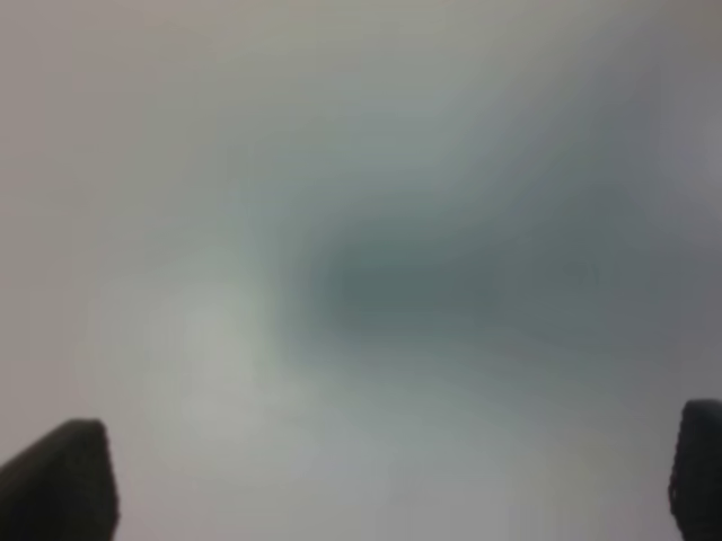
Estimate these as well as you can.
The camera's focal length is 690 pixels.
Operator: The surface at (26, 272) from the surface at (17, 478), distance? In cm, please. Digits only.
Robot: 13.1
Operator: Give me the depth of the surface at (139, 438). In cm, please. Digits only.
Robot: 21.4
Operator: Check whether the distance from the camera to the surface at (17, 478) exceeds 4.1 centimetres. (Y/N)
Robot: Y
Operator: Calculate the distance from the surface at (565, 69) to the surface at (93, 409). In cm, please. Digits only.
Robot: 17.5
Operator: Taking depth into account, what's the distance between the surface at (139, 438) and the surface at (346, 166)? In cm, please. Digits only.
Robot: 10.5
